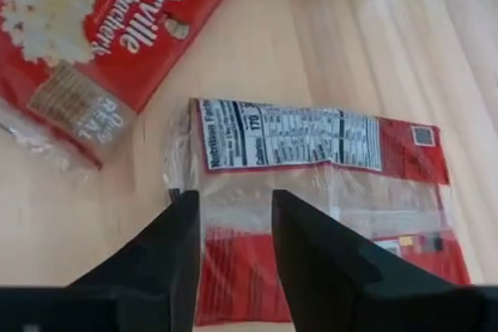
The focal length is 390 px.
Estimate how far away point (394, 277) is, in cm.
6.0
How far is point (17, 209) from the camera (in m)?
0.164
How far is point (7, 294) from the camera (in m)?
0.035
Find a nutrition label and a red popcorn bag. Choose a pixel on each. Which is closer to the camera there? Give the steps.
Nutrition label: at (257, 134), depth ≈ 19.6 cm
Red popcorn bag: at (53, 37), depth ≈ 17.6 cm
Comparison: 17.6 < 19.6
Answer: red popcorn bag
